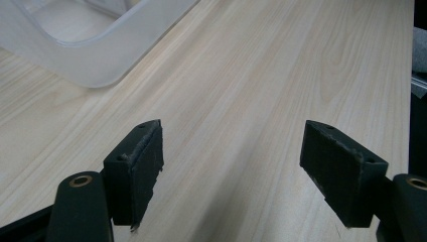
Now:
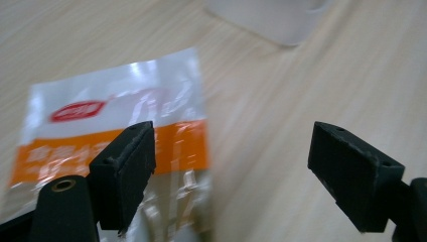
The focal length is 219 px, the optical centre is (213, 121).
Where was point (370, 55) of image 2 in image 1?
[211, 92]
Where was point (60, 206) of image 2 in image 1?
on the gripper
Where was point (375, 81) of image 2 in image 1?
[211, 128]
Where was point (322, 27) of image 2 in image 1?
[158, 57]
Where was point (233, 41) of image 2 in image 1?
[18, 85]
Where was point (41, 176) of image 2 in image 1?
out of view
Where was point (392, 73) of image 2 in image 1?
[235, 114]
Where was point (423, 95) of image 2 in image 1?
[269, 143]
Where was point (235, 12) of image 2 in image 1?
[10, 43]
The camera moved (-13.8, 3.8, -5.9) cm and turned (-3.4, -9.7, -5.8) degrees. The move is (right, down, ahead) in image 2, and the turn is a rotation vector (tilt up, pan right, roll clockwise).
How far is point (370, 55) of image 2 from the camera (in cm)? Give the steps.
Match in image 1: (211, 92)
Lens distortion: small
With the camera's turn undone = (211, 92) rotated by (3.4, 9.7, 5.8) degrees = (252, 80)
Disparity in x = 252 - 370 = -118 px
Pixels from centre = 252 - 213 = 39 px
Depth = (focal length · move right - pixels from centre · move ahead) / disparity = (219 · (-13.8) - 39 · (-5.9)) / (-118) = (-3022.2 - (-230.1)) / (-118) = -2792.1 / (-118) = 23.7 cm
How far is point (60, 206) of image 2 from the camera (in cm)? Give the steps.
Match in image 1: it moves with the camera, so can't triangulate
Estimated depth ≈ 5.3 cm
